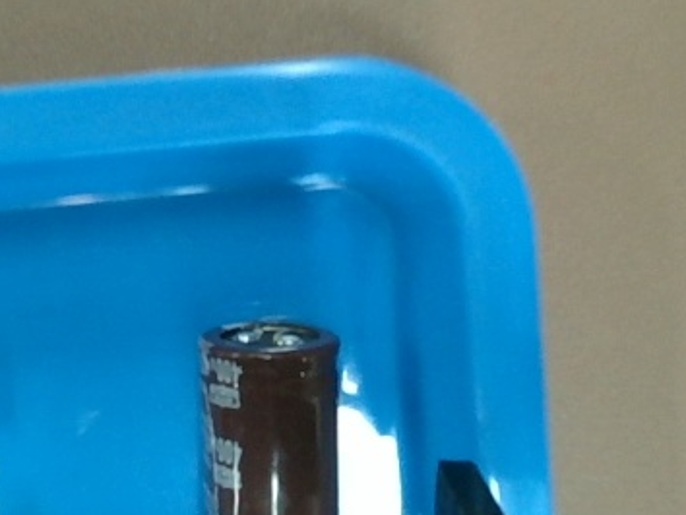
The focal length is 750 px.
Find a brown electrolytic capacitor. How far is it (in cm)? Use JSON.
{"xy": [270, 510], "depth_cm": 14.9}
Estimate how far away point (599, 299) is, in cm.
17.5
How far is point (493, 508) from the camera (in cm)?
12.9
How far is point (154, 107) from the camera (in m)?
0.140
